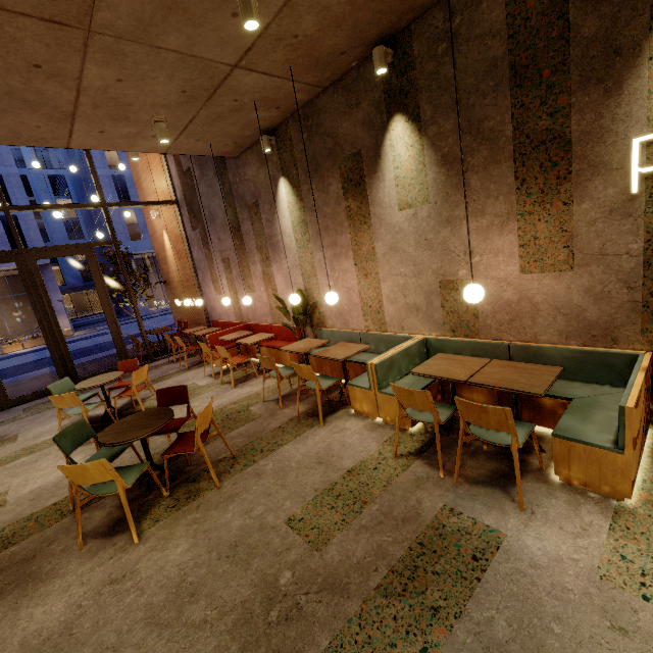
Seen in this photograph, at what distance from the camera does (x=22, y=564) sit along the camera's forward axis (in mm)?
2963

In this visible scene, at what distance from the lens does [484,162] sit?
3635 millimetres

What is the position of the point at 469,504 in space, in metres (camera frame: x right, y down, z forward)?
(1.19, 1.48, 2.72)

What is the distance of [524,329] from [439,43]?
132 inches

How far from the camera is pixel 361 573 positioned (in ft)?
7.57

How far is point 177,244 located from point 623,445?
12.1 m

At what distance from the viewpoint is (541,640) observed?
1.77 m

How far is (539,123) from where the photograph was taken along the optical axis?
319cm

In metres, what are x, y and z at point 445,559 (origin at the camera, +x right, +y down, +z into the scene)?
(0.84, 1.64, 2.30)

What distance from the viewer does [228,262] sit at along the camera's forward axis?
884cm

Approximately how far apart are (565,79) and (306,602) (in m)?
4.76

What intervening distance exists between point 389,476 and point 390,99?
4542 millimetres

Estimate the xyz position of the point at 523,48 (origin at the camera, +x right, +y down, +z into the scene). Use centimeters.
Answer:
(188, -265, 312)

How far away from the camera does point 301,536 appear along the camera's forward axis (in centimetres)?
271

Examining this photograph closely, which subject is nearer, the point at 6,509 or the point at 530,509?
the point at 530,509

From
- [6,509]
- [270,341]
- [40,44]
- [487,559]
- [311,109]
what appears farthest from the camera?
[270,341]

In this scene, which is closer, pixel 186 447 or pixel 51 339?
pixel 186 447

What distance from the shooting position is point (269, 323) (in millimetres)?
8102

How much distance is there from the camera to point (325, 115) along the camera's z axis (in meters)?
5.06

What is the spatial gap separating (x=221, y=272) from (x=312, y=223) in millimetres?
4325

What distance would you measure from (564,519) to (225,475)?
10.5ft

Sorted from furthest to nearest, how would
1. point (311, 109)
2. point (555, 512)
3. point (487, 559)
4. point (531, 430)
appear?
point (311, 109) → point (531, 430) → point (555, 512) → point (487, 559)

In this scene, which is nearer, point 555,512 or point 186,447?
point 555,512
